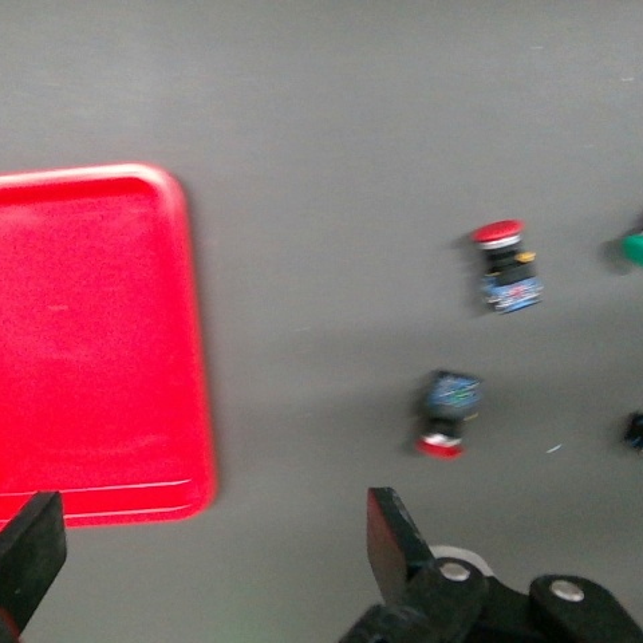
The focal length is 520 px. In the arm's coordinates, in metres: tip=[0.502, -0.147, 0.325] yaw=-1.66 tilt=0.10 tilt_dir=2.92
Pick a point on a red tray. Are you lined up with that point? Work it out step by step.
Red tray: at (39, 291)
Where the gripper would land: (244, 327)
Offset right in the picture ≈ -0.187 m
Offset up in the picture ≈ 0.038 m
Picture right, in the arm's axes = (cos(yaw), sin(yaw)) = (cos(-1.66), sin(-1.66)) = (-0.089, -0.996)
Picture up, in the arm's axes = (-sin(yaw), cos(yaw)) = (0.996, -0.089)
Move = offset right × picture right + offset up × picture up = -0.187 × (-0.089, -0.996) + 0.038 × (0.996, -0.089) = (0.054, 0.183) m
New position = tip + move = (0.502, -0.147) + (0.054, 0.183) = (0.556, 0.036) m
Length of the move = √(0.054² + 0.183²) = 0.191 m
Lined up (within 0.02 m)? 0.191 ≥ 0.02, so no
